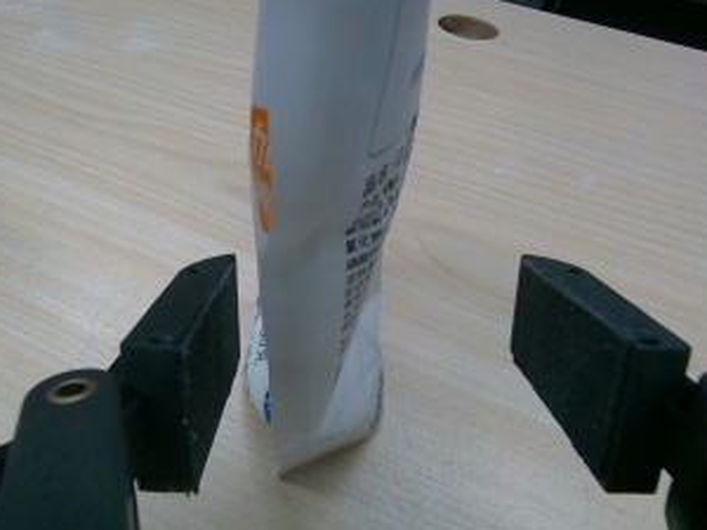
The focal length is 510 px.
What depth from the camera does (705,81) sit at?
0.39 metres

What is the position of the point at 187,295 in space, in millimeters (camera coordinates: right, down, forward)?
(-27, 5, 82)

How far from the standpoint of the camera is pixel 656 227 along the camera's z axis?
255mm

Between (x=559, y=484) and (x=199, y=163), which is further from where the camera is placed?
(x=199, y=163)

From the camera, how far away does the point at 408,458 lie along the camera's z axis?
15.9cm

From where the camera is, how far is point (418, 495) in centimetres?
15.2

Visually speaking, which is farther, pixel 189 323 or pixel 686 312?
pixel 686 312

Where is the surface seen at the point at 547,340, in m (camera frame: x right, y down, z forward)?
(0.034, 0.013, 0.092)

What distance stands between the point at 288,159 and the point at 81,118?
0.809 feet

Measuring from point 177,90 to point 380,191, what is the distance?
258mm

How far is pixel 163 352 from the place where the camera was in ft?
0.22

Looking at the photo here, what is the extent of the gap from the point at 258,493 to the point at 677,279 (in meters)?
0.20

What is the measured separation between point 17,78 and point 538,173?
0.29m

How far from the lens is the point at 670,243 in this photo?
9.75 inches

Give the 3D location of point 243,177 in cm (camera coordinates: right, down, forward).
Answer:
(-5.2, -4.2, 24.2)

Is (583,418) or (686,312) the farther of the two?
(686,312)

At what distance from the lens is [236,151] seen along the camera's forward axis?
0.26 metres

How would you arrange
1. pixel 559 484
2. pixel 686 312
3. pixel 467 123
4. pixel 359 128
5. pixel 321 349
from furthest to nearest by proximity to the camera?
1. pixel 467 123
2. pixel 686 312
3. pixel 559 484
4. pixel 321 349
5. pixel 359 128

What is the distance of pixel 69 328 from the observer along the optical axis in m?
0.17

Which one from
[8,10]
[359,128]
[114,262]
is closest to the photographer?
[359,128]

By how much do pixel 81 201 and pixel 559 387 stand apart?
0.678 ft

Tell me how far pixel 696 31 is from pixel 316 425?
4.480 feet

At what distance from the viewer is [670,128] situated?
33.0cm
